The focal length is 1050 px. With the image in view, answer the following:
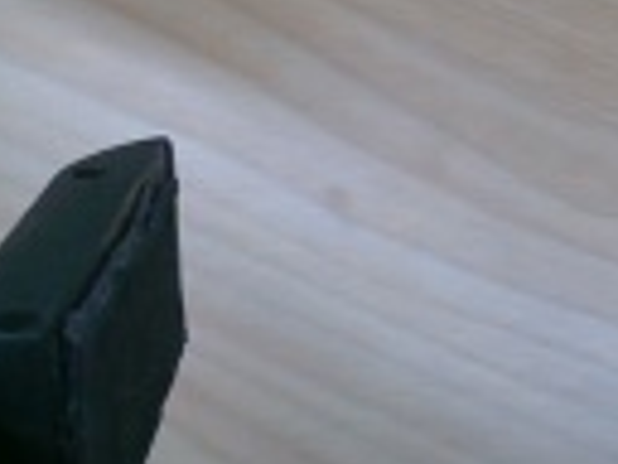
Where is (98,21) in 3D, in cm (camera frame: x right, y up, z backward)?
(-4.0, 4.1, -20.2)

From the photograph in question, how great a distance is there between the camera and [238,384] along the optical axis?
0.17 m

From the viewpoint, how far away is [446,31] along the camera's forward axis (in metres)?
0.20

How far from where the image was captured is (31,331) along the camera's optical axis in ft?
0.23

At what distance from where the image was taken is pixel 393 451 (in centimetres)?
16.0

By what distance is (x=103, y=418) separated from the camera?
0.250ft

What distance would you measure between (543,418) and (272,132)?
68mm

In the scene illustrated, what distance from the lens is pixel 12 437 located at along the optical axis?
71mm

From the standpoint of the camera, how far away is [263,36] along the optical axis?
199 millimetres

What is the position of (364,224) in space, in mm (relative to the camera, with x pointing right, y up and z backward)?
(10, 2, -179)

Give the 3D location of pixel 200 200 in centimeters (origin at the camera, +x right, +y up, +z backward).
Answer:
(-1.8, 0.6, -18.2)

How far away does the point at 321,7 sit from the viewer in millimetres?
203

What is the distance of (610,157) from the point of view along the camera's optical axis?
0.18 m
